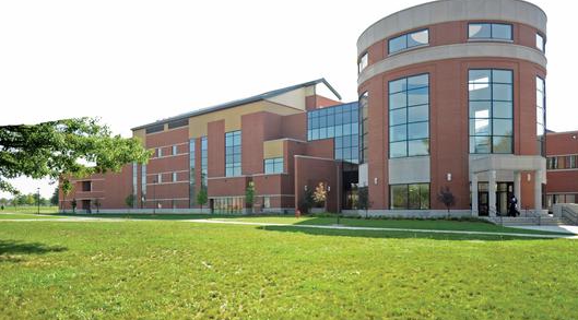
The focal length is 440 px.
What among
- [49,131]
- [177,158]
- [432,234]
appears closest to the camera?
[49,131]

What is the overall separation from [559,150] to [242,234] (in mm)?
47377

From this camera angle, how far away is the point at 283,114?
231 ft

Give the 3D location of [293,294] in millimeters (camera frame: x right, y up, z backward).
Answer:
(99, -3011, -9786)

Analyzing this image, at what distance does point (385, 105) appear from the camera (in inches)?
1712

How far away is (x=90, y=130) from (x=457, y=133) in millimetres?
30875

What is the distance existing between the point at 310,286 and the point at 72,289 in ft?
18.7

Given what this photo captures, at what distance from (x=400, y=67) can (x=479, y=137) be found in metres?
9.79

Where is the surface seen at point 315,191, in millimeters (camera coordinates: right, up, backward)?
(3535, -4279, -59094)

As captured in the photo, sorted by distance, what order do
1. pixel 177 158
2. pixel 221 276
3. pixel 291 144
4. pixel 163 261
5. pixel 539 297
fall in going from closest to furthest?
pixel 539 297 → pixel 221 276 → pixel 163 261 → pixel 291 144 → pixel 177 158

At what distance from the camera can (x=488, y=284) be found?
10.1m

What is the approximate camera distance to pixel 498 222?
3213cm

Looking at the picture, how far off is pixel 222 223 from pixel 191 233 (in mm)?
11283

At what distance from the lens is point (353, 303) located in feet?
29.7

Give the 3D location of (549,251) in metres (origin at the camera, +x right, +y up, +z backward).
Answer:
(8.83, -3.12, -14.75)

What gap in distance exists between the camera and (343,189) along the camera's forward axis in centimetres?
6354

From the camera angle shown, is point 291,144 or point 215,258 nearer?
point 215,258

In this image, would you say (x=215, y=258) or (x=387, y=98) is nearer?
(x=215, y=258)

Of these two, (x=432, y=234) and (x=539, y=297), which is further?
(x=432, y=234)

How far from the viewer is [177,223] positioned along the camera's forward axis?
34395 mm

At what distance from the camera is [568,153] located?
5282cm

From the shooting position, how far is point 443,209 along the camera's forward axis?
127ft

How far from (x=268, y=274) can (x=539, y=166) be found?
32090 mm
